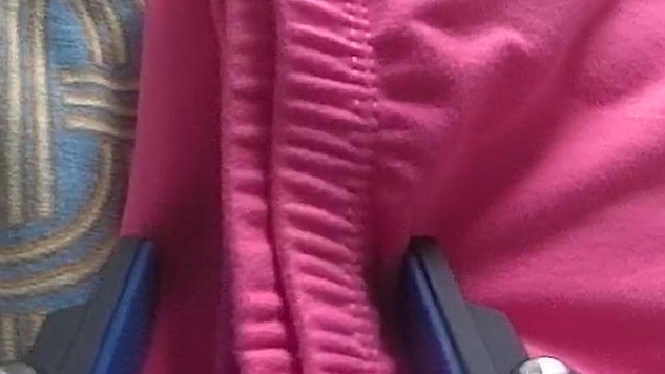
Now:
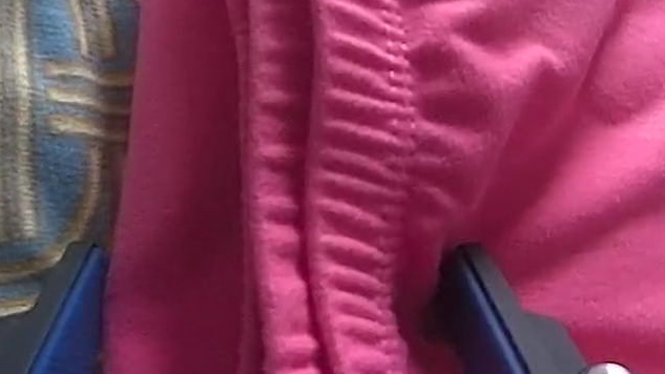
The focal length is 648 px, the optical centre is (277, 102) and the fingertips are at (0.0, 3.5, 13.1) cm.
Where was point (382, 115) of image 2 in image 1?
[344, 96]
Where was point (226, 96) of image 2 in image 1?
[213, 89]
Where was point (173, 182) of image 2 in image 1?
[173, 169]
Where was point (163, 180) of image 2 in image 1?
[164, 167]
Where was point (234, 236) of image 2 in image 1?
[216, 210]
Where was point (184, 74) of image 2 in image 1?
[179, 73]
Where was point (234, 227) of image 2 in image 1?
[216, 201]
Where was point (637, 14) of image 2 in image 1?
out of view
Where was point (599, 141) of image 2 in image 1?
[584, 122]
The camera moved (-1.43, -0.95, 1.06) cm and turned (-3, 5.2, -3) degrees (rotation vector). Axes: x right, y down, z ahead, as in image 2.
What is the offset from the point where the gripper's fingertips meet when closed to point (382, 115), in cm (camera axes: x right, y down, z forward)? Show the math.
Match in image 1: (344, 96)
Lens distortion: small
Without the rotation = (344, 96) rotated by (3, -5.2, 3) degrees = (286, 64)
Disparity in x = 286 - 382 = -96 px
Pixels from centre = 286 - 277 = 9 px
Depth = (focal length * move right - pixels from centre * move ahead) / disparity = (648 * (-1.43) - 9 * 1.06) / (-96) = (-926.64 - 9.54) / (-96) = -936.18 / (-96) = 9.8 cm
Right of the camera = (x - centre x) * depth / focal length = (382 - 277) * 9.8 / 648 = 1.6 cm
Down from the camera = (y - centre y) * depth / focal length = (115 - 102) * 9.8 / 648 = 0.2 cm
Offset = (right, down, depth) - fingertips = (1.6, 0.2, 9.8) - (0.0, 3.5, 13.1) = (1.6, -3.3, -3.3) cm
Between the fingers? no
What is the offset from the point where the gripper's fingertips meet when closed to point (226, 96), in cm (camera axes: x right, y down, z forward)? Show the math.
Match in image 1: (213, 89)
Lens distortion: small
Without the rotation = (213, 89) rotated by (3, -5.2, 3) degrees = (154, 50)
Disparity in x = 154 - 226 = -72 px
Pixels from centre = 154 - 277 = -123 px
Depth = (focal length * move right - pixels from centre * move ahead) / disparity = (648 * (-1.43) - (-123) * 1.06) / (-72) = (-926.64 - (-130.38)) / (-72) = -796.26 / (-72) = 11.1 cm
Right of the camera = (x - centre x) * depth / focal length = (226 - 277) * 11.1 / 648 = -0.9 cm
Down from the camera = (y - centre y) * depth / focal length = (96 - 102) * 11.1 / 648 = -0.1 cm
Offset = (right, down, depth) - fingertips = (-0.9, -0.1, 11.1) - (0.0, 3.5, 13.1) = (-0.9, -3.6, -2.0) cm
Between the fingers? no
